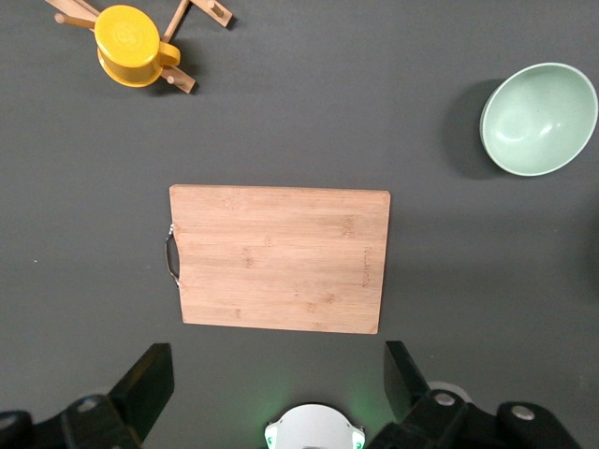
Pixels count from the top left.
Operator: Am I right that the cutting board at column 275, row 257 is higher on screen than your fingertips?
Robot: Yes.
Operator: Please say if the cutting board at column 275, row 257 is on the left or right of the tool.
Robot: Left.
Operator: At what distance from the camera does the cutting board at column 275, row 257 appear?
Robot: Approx. 572 millimetres.
